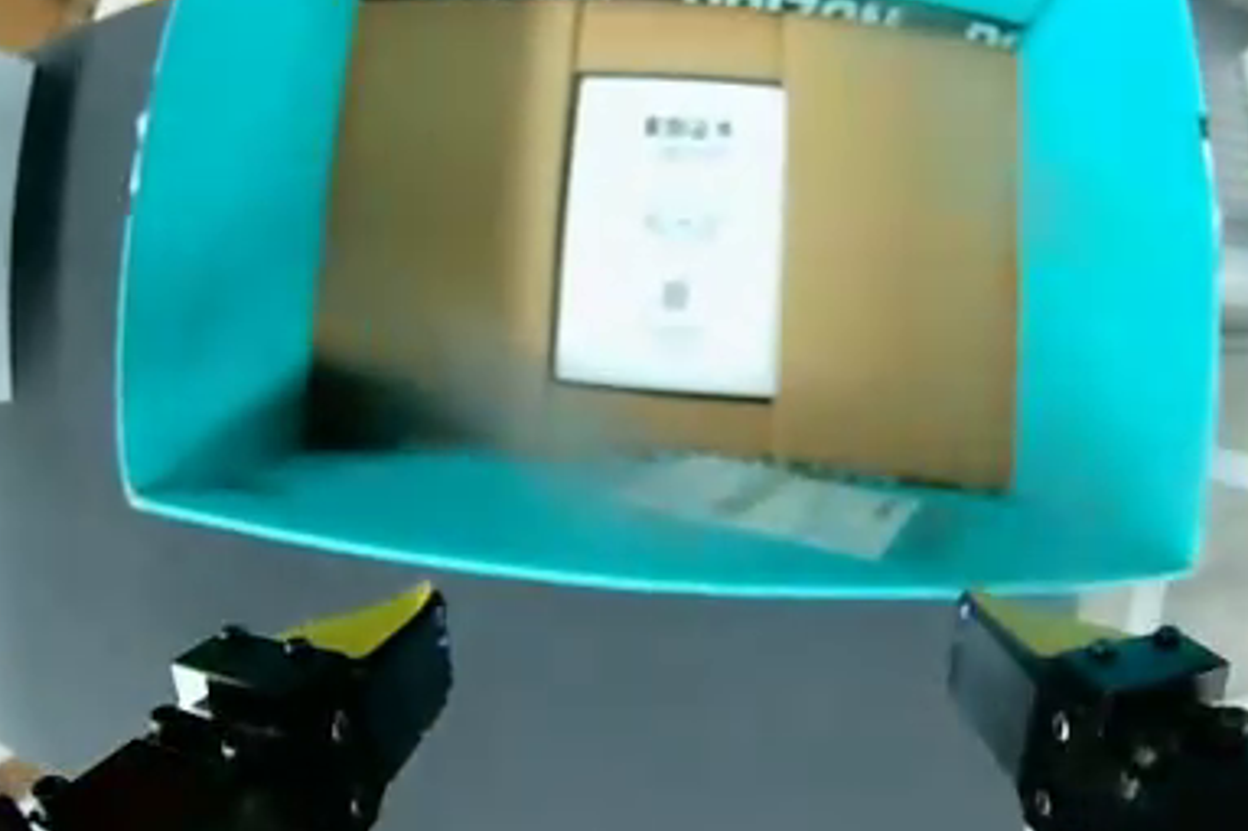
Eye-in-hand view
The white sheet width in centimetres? 11.1
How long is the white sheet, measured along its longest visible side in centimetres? 16.3
